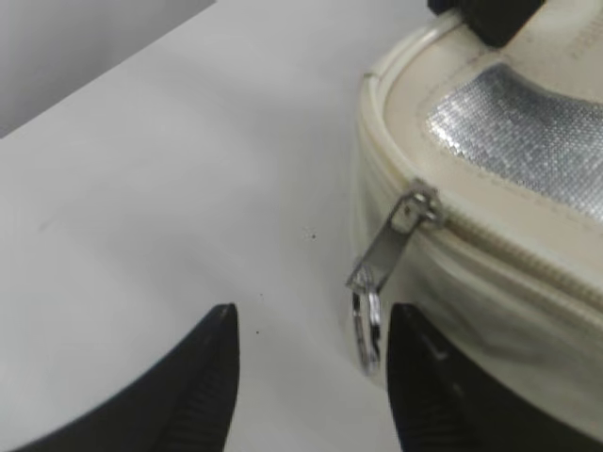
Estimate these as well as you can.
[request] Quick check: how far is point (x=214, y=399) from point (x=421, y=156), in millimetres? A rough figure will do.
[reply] 69
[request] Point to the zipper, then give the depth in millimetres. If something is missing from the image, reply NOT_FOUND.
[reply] (x=513, y=252), 88 mm
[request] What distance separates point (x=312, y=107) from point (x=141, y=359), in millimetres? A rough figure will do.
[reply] 188
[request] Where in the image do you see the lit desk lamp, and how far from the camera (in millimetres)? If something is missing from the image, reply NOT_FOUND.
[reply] NOT_FOUND
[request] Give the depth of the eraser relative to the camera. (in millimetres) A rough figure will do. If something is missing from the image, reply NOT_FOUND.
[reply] NOT_FOUND
